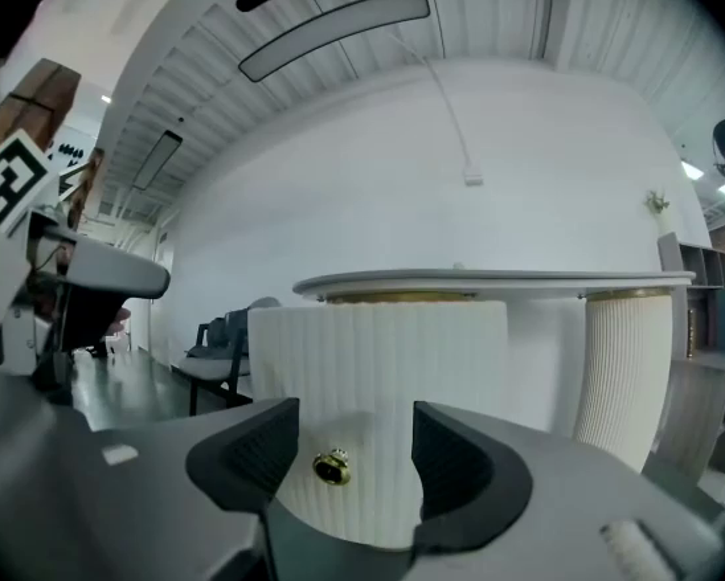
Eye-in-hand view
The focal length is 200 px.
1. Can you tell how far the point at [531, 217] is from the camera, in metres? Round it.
0.72 m
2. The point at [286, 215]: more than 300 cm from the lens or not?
no
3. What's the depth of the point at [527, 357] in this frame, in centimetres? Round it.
63 cm
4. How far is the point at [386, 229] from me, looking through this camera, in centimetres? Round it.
94 cm
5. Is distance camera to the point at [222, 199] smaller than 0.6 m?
no
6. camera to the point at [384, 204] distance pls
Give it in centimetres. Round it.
96 cm
